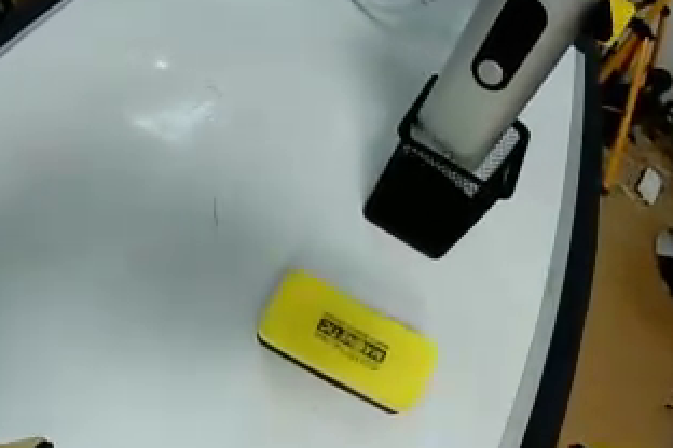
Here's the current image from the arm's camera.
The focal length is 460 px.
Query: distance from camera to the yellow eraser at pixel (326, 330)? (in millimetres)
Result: 276 millimetres
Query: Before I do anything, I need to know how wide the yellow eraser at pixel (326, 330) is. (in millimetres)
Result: 53 millimetres
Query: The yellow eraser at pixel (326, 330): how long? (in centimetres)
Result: 10.9 centimetres
